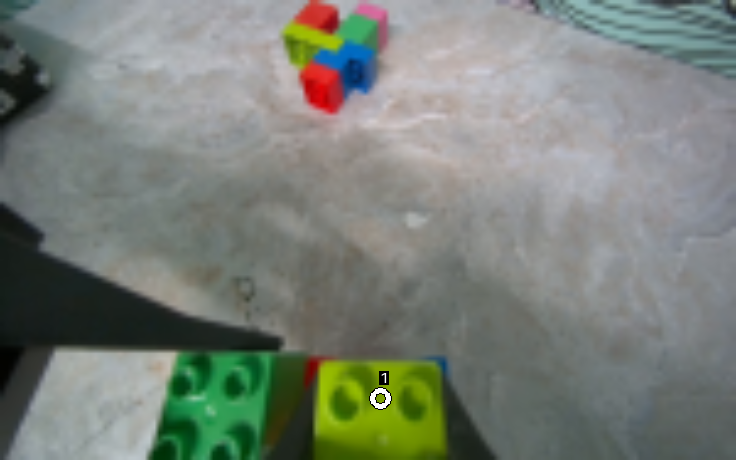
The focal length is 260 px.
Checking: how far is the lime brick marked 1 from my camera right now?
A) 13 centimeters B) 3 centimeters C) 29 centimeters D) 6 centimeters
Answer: D
